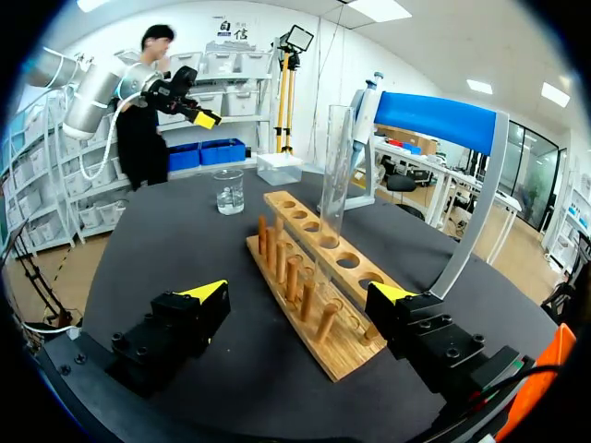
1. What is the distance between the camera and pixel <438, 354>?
3.9 cm.
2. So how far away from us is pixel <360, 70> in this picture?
238.6 cm.
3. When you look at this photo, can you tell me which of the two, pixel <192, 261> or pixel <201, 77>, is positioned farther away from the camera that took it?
Pixel <201, 77>.
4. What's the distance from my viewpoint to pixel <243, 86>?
133.3 cm.
